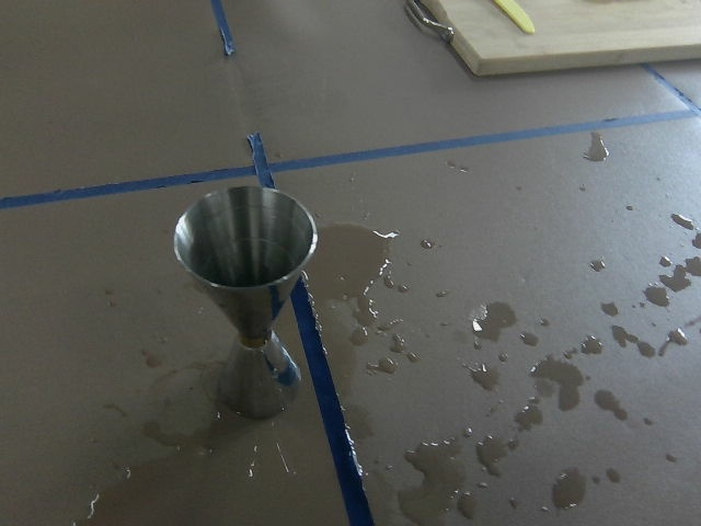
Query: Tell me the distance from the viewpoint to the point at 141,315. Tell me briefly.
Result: 28.4 centimetres, roughly.
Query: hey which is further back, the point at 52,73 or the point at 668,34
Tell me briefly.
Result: The point at 668,34, by depth.
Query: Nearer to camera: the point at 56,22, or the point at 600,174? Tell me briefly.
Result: The point at 600,174.
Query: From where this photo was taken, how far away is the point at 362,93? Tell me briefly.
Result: 43.5 centimetres or so.
